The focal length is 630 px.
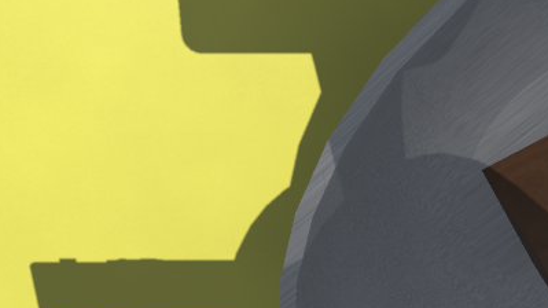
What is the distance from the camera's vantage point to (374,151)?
0.432 feet

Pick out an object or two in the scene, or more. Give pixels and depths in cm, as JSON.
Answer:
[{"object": "bowl", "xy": [426, 217], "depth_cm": 16.2}]

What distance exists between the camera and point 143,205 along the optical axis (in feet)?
0.54

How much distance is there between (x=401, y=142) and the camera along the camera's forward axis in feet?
0.46

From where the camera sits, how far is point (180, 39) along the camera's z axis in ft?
0.47

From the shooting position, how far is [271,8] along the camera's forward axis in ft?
0.47

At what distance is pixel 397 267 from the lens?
0.520ft

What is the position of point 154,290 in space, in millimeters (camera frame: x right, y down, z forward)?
(-34, 39, 177)

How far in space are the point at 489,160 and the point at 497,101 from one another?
16 millimetres

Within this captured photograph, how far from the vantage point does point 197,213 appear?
0.17 metres

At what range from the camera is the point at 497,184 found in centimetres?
15.0

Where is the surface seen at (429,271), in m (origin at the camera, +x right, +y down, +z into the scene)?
(0.041, 0.031, 0.166)
